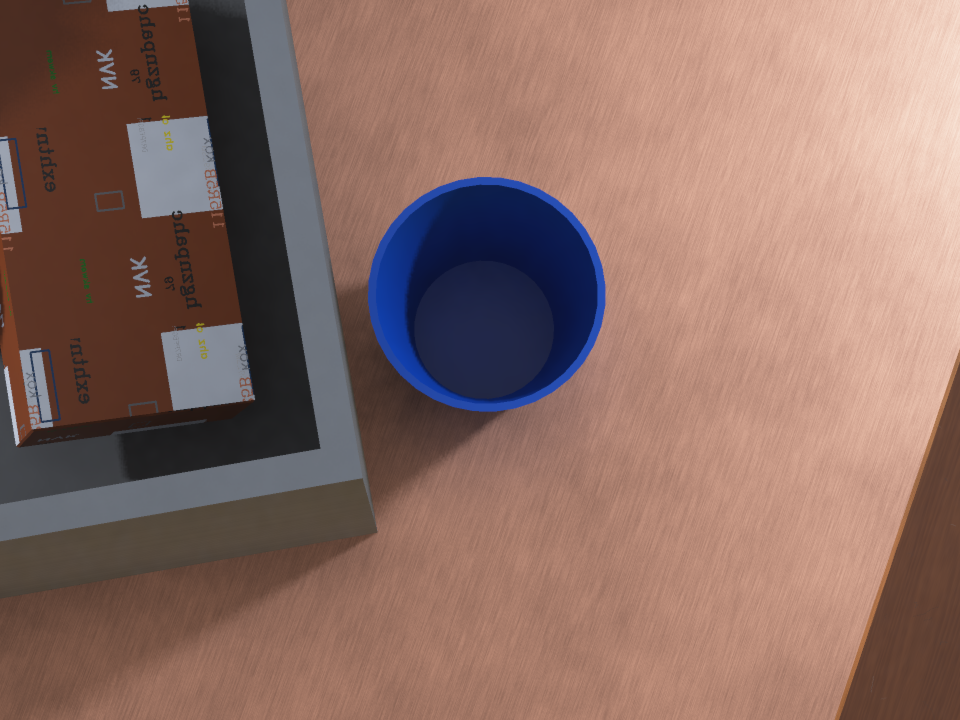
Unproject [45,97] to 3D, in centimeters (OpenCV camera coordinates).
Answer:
(-17.1, -10.3, 120.6)

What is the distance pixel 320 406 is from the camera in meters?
1.030

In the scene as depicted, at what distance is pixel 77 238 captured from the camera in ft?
3.935

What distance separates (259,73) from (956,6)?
0.362m

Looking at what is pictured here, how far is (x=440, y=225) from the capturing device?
119.9 centimetres

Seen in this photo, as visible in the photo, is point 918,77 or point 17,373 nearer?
point 17,373

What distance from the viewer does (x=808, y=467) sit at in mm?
1250

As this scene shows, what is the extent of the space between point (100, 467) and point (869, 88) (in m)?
0.352

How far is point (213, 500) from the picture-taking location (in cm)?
102.5

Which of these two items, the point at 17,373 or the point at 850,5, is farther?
the point at 850,5

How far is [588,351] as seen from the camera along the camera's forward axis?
115.9 centimetres

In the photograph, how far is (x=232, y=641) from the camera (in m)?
1.238

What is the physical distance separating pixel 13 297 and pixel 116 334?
0.042 metres

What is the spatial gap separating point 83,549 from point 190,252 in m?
0.160

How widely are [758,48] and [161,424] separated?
0.292 meters

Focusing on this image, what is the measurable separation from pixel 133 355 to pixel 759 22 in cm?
29.7

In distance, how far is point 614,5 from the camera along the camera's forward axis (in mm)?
1276

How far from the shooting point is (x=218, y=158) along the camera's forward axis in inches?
49.68

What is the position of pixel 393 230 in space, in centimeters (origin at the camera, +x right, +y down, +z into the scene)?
(-3.3, -4.9, 116.4)

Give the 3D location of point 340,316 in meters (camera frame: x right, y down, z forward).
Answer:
(-0.057, -0.018, 1.255)
